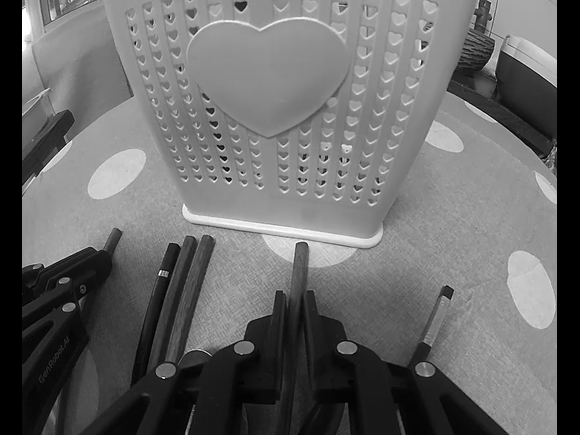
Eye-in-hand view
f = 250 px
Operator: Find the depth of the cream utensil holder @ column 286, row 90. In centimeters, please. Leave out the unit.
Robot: 8.4
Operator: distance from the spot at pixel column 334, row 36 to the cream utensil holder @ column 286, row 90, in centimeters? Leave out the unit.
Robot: 2.7
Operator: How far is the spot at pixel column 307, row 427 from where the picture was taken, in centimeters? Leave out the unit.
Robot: 8.4
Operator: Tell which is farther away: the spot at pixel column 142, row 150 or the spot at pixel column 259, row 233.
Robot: spot at pixel column 142, row 150
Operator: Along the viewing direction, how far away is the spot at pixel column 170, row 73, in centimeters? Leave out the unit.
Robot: 8.2
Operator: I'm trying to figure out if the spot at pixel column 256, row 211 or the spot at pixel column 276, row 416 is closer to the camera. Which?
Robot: spot at pixel column 276, row 416
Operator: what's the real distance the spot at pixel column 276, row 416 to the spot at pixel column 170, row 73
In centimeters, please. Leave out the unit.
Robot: 15.3
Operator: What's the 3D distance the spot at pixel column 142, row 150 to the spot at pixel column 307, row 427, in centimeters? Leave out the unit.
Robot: 26.6
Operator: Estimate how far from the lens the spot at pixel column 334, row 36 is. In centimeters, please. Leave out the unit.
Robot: 6.4
